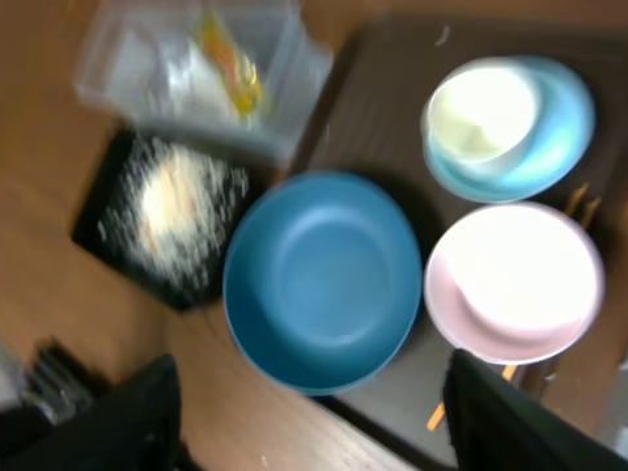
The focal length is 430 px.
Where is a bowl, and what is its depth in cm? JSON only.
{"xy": [513, 270], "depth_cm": 34.2}
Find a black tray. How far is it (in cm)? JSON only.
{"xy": [401, 56], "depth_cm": 45.1}
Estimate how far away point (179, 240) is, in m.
0.54
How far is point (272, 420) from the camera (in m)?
0.44
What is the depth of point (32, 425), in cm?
44.7
